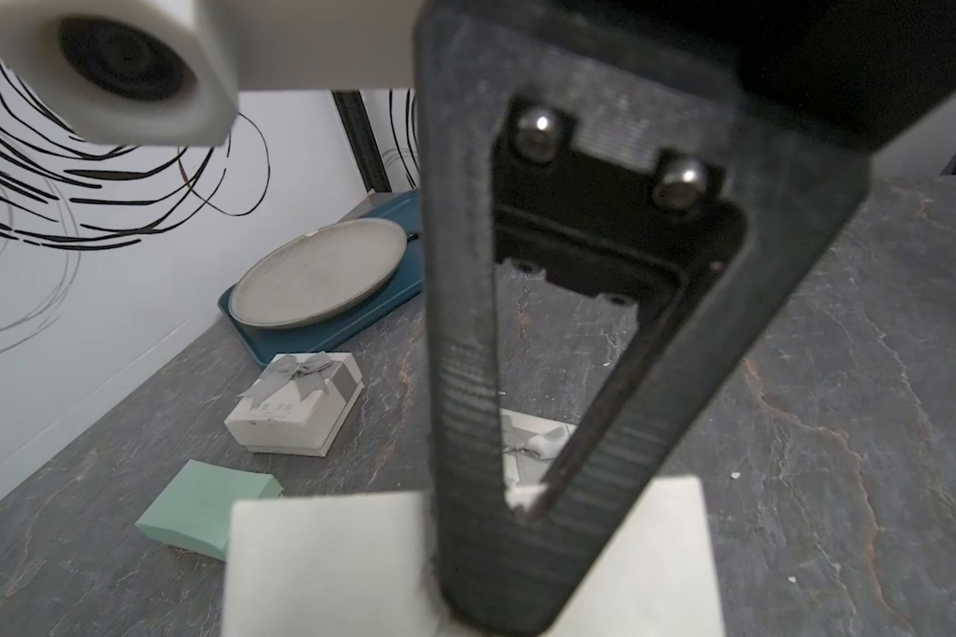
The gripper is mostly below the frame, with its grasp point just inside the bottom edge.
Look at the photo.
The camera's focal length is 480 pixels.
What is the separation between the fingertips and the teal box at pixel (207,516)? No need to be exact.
roughly 27 centimeters
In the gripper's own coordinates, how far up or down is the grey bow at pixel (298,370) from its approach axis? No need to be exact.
9 centimeters down
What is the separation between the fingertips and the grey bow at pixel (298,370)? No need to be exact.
roughly 32 centimeters
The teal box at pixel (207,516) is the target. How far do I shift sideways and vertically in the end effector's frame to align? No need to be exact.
17 centimeters to the left and 13 centimeters down
